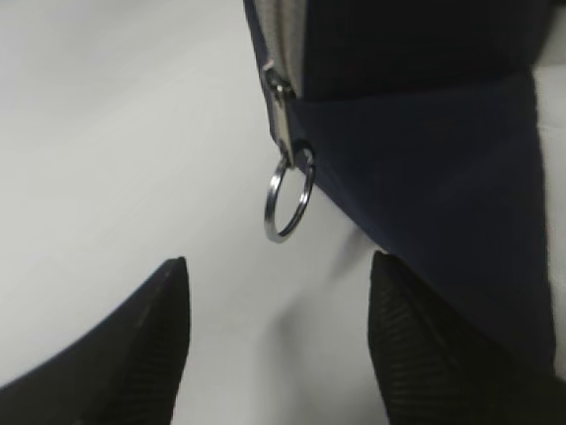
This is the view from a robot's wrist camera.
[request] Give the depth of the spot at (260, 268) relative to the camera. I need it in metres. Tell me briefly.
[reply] The camera is separated from the spot at (260, 268) by 0.204 metres.
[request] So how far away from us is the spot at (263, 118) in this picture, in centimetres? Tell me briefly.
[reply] The distance from the camera to the spot at (263, 118) is 25.6 centimetres.
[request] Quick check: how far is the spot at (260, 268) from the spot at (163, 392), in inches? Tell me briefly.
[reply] The Euclidean distance from the spot at (260, 268) to the spot at (163, 392) measures 4.2 inches.
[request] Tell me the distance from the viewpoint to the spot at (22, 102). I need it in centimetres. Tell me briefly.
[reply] Measured from the camera, the spot at (22, 102) is 30.7 centimetres away.
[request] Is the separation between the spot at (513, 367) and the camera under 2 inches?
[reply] No
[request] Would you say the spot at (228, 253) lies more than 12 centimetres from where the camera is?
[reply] Yes
